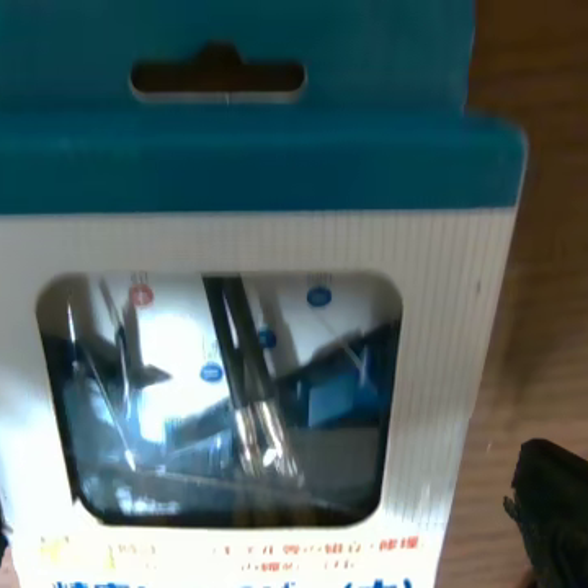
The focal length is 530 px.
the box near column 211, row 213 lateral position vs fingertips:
Left by 0.5 cm
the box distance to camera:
6.5 cm
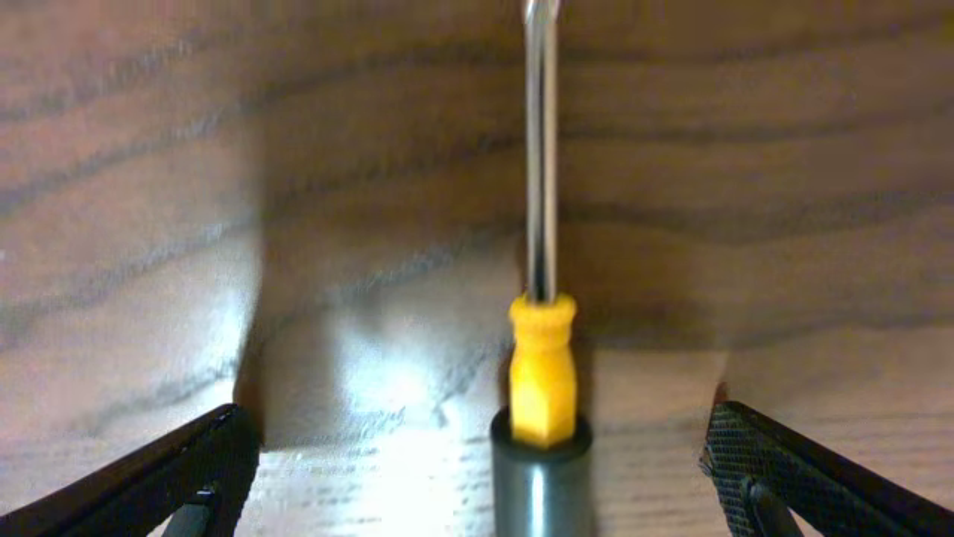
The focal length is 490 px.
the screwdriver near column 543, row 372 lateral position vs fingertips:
Right by 1.2 cm
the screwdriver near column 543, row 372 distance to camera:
7.9 cm
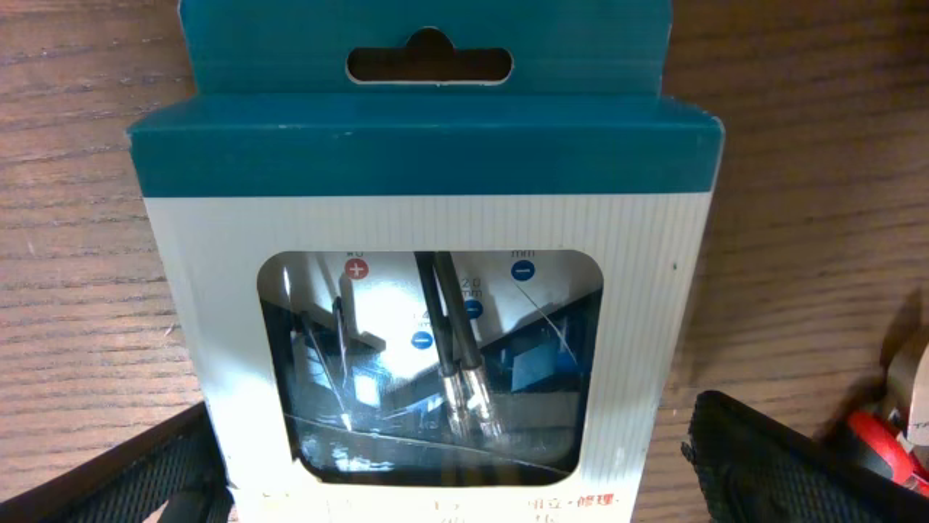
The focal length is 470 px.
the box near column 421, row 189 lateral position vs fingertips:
Left by 0.5 cm
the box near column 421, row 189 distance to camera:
6.1 cm
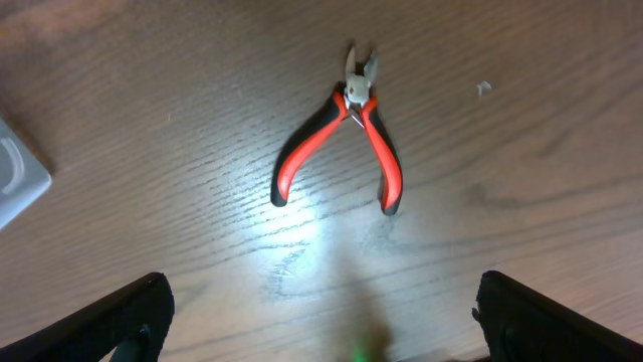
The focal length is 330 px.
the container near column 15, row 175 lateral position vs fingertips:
Left by 19.0 cm
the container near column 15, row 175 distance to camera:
20.2 cm
